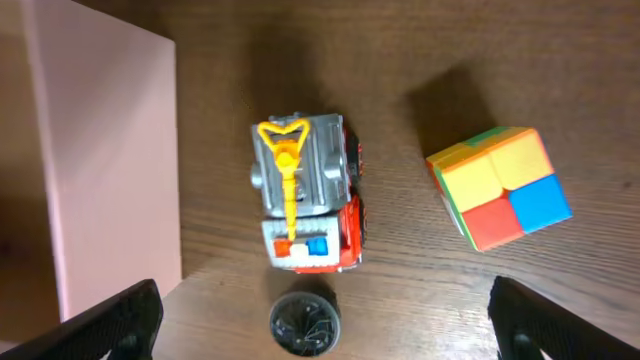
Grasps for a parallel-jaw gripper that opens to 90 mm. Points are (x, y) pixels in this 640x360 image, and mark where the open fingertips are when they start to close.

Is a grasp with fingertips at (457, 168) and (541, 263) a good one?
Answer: No

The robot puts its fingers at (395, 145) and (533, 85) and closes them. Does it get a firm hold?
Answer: No

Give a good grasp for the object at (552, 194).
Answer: [[431, 223], [532, 123]]

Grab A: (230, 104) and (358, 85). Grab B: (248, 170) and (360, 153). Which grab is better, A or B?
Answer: B

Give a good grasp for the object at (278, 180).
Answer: [[246, 198], [370, 185]]

